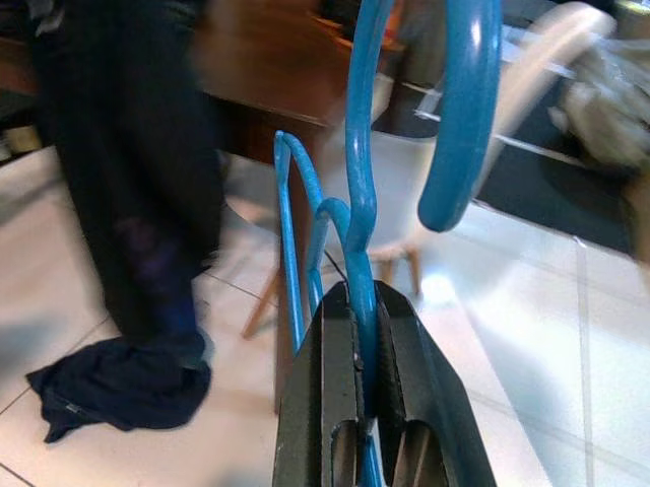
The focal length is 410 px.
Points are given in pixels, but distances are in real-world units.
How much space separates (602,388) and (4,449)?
4.114 feet

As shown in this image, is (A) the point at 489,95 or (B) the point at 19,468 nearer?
(A) the point at 489,95

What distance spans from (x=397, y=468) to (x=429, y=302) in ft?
3.419

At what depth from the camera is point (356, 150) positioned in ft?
0.304

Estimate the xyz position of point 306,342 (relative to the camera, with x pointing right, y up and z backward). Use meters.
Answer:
(-0.004, -0.021, -0.081)

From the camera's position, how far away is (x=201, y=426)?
823 mm

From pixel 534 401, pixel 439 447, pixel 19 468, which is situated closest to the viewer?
pixel 439 447

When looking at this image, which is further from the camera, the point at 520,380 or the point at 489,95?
the point at 520,380

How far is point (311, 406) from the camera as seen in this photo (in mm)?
69

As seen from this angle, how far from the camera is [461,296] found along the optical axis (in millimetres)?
1089

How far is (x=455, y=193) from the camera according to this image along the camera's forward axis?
0.066 m

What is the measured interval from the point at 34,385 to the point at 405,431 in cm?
101.9

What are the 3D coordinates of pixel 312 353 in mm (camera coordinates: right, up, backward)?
(-2, -23, -78)

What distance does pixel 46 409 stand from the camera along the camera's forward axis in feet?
2.613

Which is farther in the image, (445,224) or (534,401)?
(534,401)

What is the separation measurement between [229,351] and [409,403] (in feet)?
3.079

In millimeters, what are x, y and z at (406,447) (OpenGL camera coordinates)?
(13, -35, -66)

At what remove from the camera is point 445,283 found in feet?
3.672

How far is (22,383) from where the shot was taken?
0.867 metres

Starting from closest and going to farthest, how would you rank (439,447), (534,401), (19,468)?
(439,447)
(19,468)
(534,401)

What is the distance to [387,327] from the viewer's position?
81 millimetres

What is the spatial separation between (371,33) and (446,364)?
0.074 meters

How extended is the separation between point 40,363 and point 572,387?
1204mm
